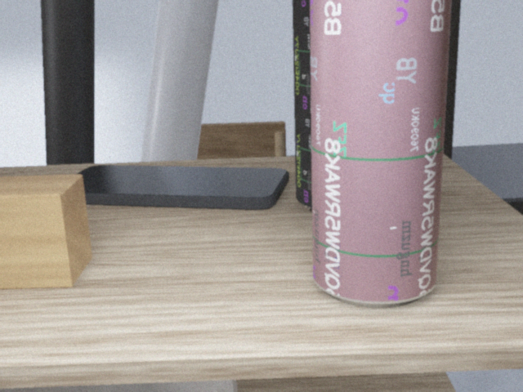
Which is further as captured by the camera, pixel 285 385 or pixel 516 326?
pixel 285 385

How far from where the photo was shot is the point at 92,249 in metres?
0.33

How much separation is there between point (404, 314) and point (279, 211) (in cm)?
14.1

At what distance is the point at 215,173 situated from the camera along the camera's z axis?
0.43 metres

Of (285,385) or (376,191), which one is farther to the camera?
(285,385)

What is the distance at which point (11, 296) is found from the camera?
275 millimetres

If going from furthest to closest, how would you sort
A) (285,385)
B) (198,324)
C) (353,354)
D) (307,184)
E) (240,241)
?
(285,385), (307,184), (240,241), (198,324), (353,354)

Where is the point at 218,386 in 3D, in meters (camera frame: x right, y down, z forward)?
(-0.032, 0.142, 0.461)

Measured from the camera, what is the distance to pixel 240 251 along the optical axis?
0.32 metres

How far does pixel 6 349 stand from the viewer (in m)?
0.23

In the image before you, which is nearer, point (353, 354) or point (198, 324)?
point (353, 354)

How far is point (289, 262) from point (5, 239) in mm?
130

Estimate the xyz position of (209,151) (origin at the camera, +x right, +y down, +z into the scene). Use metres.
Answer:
(-0.158, -0.135, 1.885)

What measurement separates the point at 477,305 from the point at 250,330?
93mm

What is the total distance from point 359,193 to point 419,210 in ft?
0.08

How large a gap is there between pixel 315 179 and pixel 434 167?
0.05 m

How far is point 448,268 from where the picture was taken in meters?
0.29

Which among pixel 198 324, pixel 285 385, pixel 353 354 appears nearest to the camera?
pixel 353 354

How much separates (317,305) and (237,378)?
0.165 ft

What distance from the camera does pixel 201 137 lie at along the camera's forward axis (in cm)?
187.3

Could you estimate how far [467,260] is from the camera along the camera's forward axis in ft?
0.97

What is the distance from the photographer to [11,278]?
27.9 cm

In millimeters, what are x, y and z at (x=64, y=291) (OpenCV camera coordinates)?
(-88, 43, 277)
